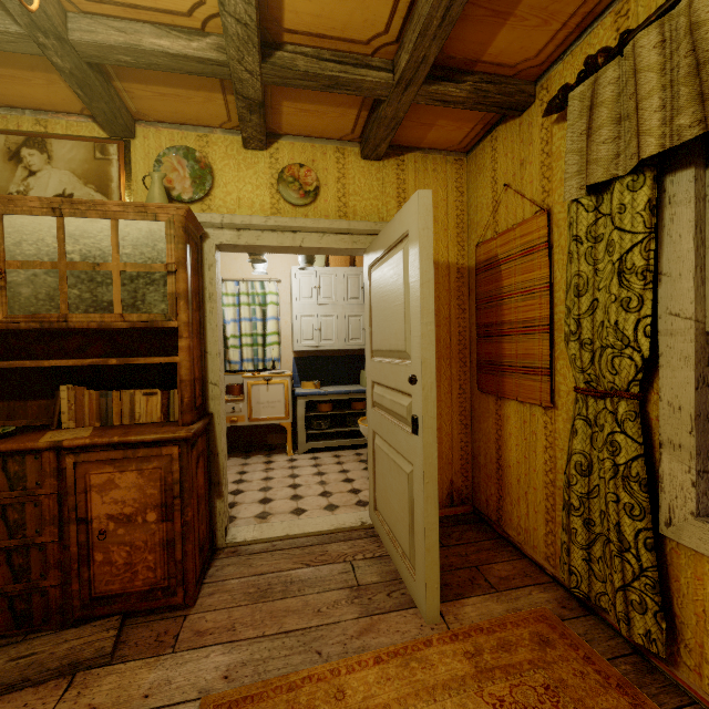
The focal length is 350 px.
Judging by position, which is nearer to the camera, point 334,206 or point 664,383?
point 664,383

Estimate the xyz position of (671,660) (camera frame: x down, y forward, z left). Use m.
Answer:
(1.25, 1.44, -1.29)

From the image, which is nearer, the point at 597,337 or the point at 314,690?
the point at 314,690

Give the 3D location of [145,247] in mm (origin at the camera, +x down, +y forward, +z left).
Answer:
(-594, 1969, 1160)

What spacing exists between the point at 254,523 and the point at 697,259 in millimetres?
3075

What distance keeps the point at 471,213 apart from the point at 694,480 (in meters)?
2.20

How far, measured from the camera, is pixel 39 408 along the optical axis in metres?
2.17

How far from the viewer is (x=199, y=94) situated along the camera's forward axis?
2.13m

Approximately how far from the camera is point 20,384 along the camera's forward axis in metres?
2.15

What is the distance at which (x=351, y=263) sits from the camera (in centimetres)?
534

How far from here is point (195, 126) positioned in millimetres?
2434

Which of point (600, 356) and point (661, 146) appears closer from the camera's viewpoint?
point (661, 146)

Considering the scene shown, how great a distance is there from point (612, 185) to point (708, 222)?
365 millimetres

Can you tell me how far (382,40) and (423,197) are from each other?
87 cm

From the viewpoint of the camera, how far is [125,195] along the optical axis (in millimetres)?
2338

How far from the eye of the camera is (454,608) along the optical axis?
1.86m

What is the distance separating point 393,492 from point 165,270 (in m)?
1.86

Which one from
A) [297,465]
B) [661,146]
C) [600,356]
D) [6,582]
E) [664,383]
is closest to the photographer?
[661,146]

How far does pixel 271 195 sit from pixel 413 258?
1.37 meters

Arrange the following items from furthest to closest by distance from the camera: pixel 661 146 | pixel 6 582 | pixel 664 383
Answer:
pixel 6 582
pixel 664 383
pixel 661 146

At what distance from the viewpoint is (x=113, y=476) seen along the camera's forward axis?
1.83m

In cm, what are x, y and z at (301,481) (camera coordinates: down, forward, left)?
(132, 369, 55)

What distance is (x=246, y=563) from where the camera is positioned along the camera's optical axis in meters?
2.30
